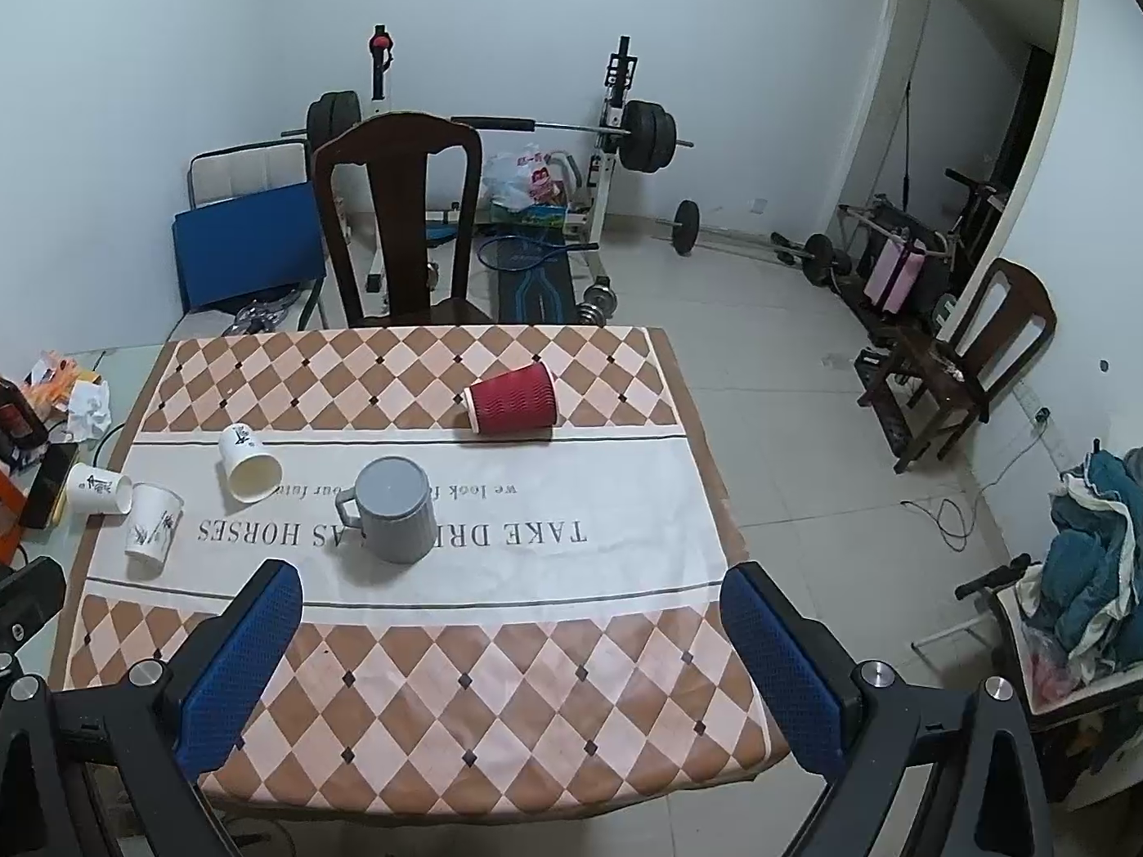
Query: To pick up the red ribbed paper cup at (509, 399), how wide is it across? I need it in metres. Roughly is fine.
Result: around 0.07 m
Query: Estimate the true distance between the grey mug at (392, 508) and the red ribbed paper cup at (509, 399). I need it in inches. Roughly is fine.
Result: around 9 in
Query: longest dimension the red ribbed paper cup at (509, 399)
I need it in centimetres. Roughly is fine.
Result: around 11 cm
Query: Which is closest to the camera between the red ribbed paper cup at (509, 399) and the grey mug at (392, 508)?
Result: the grey mug
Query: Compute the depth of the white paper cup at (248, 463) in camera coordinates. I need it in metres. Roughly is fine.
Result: around 0.55 m
